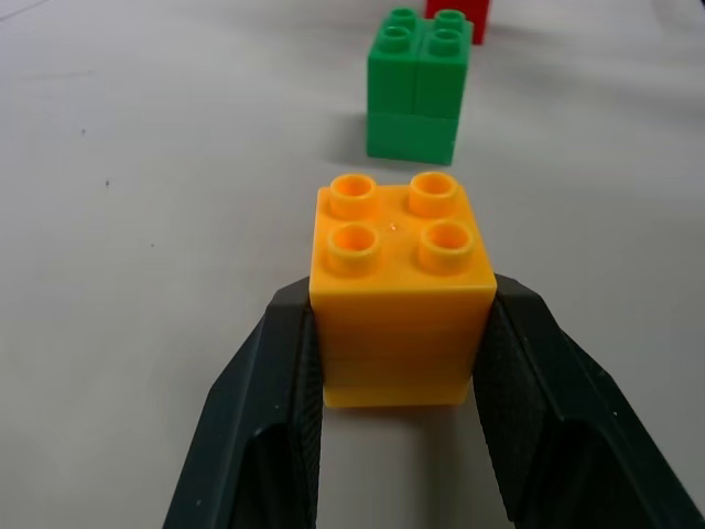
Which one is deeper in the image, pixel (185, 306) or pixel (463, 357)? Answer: Pixel (185, 306).
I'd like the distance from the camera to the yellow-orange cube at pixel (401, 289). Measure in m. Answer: 0.07 meters.
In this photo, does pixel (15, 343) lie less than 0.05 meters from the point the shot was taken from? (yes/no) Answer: No.
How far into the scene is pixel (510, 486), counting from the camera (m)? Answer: 0.08 meters.
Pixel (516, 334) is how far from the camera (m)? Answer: 0.07 meters.
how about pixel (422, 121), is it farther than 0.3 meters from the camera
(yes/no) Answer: No.
